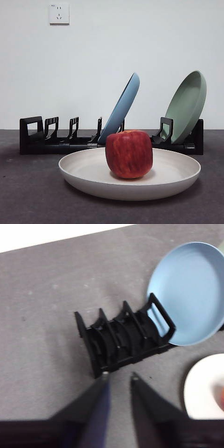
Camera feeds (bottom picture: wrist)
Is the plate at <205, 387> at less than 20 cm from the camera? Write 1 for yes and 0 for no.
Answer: 0
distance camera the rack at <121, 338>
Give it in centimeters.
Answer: about 46.8 cm
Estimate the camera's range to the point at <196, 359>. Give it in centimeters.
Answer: about 45.9 cm
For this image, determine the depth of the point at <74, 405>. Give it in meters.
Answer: about 0.090 m
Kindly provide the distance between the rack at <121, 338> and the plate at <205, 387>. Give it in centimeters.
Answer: about 19.9 cm
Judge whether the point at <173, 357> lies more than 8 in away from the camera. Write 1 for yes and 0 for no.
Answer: 1
